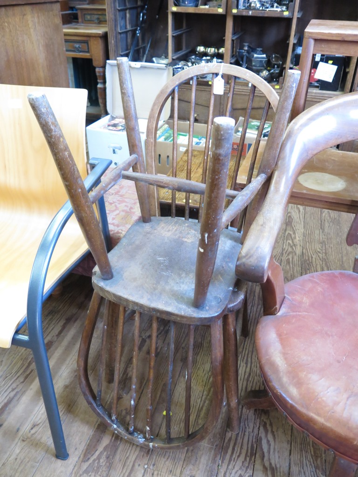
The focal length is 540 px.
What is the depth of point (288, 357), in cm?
108.8
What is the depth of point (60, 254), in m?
1.47
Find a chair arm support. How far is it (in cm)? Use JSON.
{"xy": [49, 251], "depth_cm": 122.0}
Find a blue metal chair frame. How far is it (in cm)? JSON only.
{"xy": [40, 297], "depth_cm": 119.2}
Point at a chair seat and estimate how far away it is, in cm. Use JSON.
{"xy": [168, 271], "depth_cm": 127.5}
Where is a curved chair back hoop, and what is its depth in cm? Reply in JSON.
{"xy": [227, 112], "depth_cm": 138.1}
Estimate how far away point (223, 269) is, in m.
1.28
